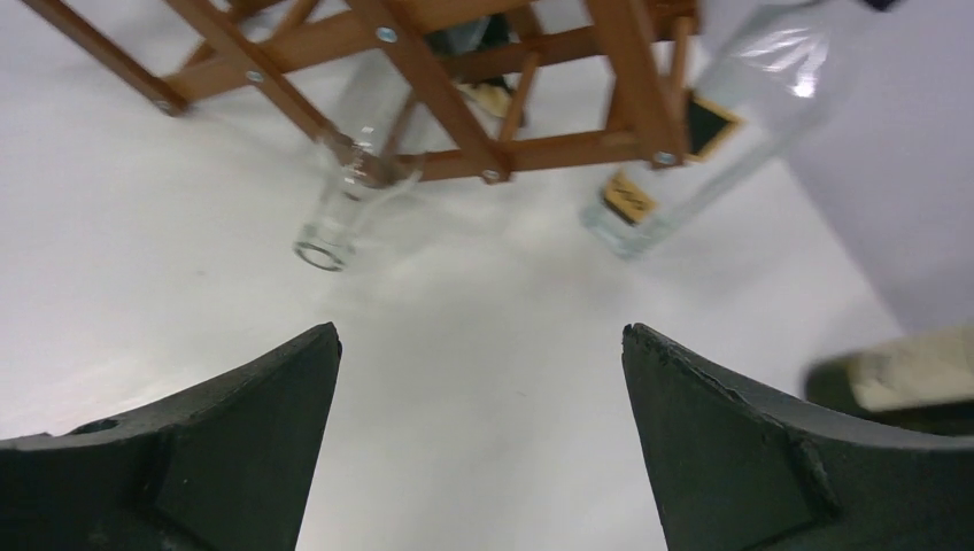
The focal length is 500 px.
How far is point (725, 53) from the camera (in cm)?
27.0
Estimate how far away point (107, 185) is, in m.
0.328
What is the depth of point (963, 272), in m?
0.443
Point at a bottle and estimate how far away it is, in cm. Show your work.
Pixel: (768, 88)
Endpoints: (699, 77), (783, 150)
Size in pixels = sqrt((783 - 699)^2 + (150 - 77)^2) = 111 px
Real size ≈ 6.2 cm
Distance = focal length * real size / size in pixels = 500 * 6.2 / 111 = 27.9 cm
